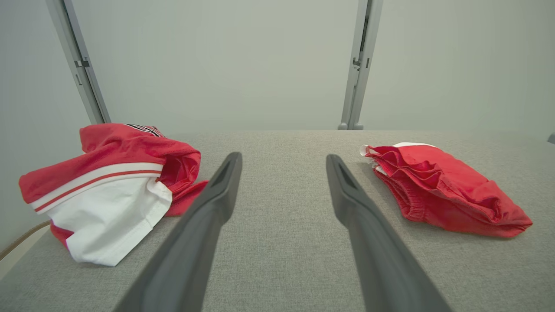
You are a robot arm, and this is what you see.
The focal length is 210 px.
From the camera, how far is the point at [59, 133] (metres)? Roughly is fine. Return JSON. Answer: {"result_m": 0.60}
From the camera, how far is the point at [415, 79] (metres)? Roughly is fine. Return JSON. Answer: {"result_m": 0.82}
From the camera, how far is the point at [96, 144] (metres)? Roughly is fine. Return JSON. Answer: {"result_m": 0.27}
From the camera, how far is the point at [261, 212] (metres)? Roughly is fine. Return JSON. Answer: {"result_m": 0.28}
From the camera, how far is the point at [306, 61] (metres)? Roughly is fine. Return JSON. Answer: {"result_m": 0.78}
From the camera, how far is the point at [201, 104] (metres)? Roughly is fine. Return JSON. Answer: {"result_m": 0.85}
